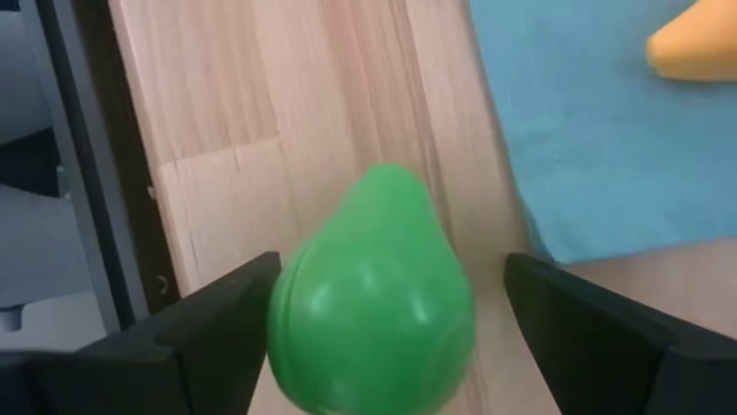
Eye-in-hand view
- fingertips → the green pear at (372,310): 3.5 centimeters
